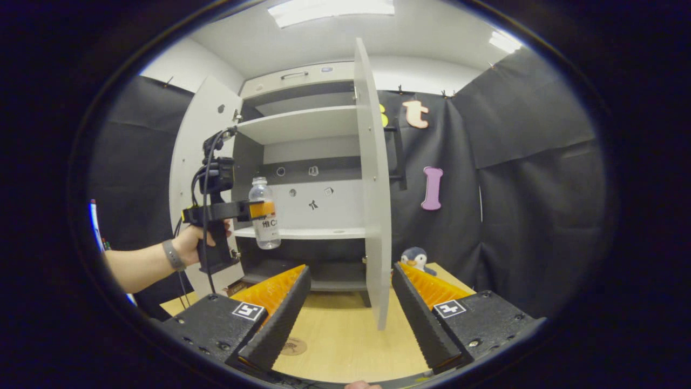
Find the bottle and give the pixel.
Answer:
(263, 213)

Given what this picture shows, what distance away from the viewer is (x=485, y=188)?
0.83 metres

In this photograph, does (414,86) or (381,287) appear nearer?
(381,287)

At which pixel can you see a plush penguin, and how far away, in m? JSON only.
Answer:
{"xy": [417, 258], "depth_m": 0.611}

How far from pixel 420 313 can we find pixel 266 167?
89.7 cm

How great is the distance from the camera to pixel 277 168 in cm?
81.0

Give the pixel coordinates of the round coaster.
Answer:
(295,346)

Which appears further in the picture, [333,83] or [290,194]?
[290,194]

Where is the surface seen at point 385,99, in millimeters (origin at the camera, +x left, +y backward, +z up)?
(-293, -1042, 815)

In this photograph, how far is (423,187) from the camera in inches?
39.10

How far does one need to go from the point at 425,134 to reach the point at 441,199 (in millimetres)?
488

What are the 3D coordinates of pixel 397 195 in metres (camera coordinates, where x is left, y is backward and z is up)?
(-0.315, -1.020, 0.020)

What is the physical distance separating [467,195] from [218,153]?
1.32m

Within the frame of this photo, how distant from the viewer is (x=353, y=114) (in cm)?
54.3

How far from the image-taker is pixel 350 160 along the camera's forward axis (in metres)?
0.80

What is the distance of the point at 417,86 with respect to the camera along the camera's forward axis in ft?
3.32

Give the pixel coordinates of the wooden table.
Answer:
(345, 340)

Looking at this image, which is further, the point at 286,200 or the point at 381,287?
the point at 286,200

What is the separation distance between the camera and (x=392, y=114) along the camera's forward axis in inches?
40.52

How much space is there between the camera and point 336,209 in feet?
2.66

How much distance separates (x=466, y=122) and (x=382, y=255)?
121.0 cm
